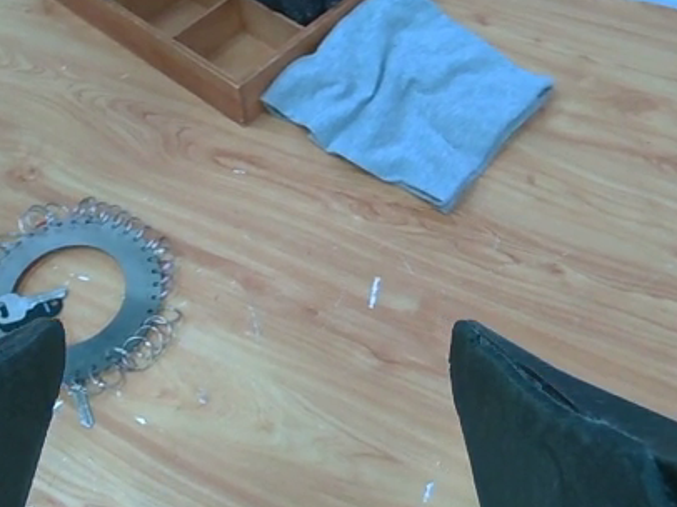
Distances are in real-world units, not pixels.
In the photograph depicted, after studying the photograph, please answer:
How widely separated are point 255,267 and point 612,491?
42.1 cm

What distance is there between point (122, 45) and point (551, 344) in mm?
473

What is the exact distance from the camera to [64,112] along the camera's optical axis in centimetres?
57.3

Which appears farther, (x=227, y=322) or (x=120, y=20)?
(x=120, y=20)

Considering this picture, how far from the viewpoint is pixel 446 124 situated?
54.6cm

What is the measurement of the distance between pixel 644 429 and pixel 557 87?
556 mm

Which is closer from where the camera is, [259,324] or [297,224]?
[259,324]

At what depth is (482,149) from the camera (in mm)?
535

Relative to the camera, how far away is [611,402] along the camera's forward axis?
0.328 ft

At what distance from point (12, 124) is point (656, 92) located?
0.576 meters

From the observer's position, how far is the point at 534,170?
544 millimetres

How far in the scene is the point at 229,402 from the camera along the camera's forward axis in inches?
17.11

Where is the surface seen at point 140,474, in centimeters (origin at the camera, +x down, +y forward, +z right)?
(14.2, 40.8, -12.7)

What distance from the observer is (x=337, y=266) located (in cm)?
49.3

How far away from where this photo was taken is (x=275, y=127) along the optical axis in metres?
0.565

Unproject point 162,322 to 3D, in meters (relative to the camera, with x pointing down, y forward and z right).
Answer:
(0.050, 0.464, -0.128)

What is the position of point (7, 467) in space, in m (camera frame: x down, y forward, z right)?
(0.039, 0.114, -0.061)

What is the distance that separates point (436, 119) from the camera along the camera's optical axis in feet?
1.800

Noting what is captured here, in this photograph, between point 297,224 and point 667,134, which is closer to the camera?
point 297,224

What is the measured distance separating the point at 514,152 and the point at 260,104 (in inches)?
8.59

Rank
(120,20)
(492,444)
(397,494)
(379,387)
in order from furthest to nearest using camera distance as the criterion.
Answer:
1. (120,20)
2. (379,387)
3. (397,494)
4. (492,444)

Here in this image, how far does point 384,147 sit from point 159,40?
22.2cm

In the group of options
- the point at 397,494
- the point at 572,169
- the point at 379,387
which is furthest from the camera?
the point at 572,169
